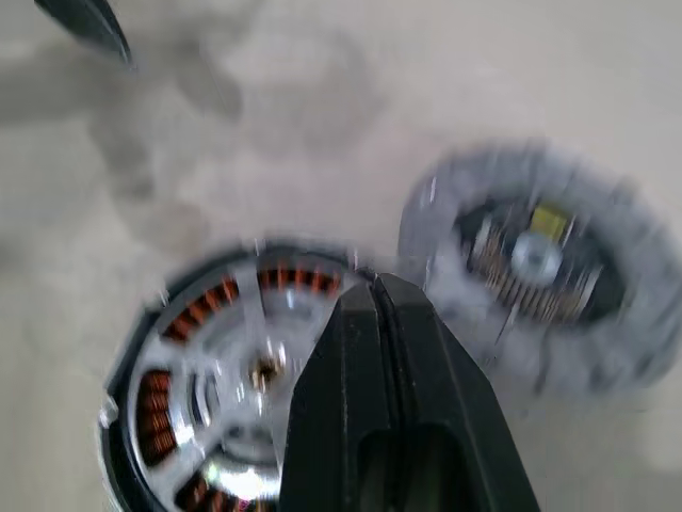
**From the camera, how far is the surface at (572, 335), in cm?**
12.5 cm

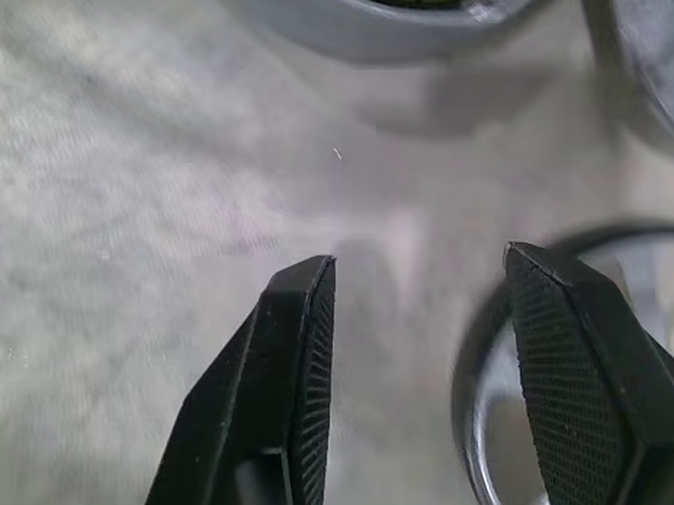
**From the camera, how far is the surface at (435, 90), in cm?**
13.6 cm

